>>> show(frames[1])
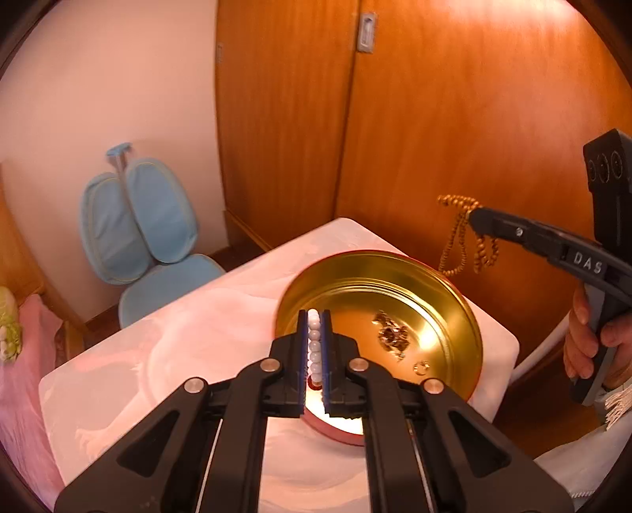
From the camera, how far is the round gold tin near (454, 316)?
About 0.322 m
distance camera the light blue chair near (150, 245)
About 0.731 m
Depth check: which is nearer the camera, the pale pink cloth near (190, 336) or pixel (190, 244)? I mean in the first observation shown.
The pale pink cloth near (190, 336)
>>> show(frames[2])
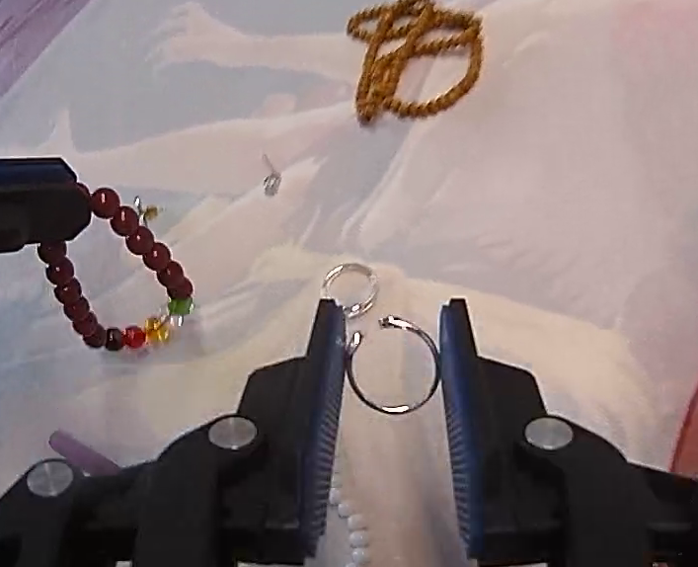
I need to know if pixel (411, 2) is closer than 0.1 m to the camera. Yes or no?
No
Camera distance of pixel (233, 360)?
About 0.234 m
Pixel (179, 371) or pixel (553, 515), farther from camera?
Pixel (179, 371)
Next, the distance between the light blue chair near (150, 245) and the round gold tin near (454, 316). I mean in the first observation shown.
About 0.915 m
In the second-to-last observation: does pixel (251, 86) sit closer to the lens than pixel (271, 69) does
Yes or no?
No
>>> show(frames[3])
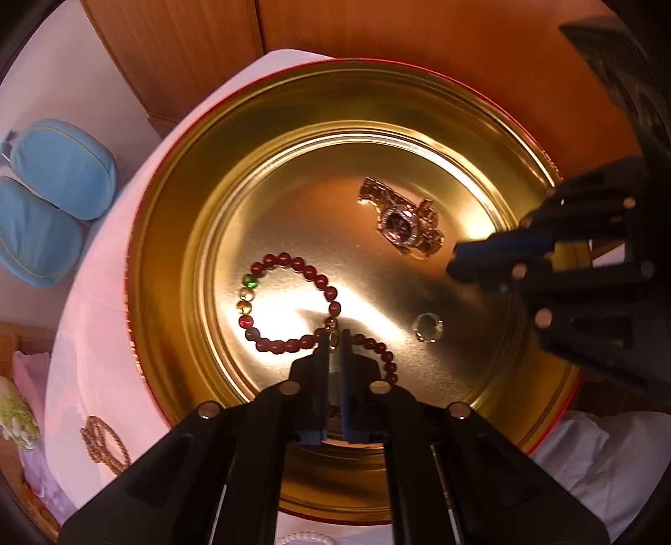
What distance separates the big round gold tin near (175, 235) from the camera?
About 0.138 m
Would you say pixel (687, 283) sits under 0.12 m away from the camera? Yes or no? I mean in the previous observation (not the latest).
No
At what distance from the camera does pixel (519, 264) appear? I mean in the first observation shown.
About 0.349 m
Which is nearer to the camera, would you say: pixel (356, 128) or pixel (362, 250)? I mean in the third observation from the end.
Pixel (362, 250)
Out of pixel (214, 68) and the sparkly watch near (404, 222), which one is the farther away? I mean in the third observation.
Pixel (214, 68)
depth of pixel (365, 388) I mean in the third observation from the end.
About 0.071 m
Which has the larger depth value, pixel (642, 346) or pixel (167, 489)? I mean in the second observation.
Pixel (642, 346)
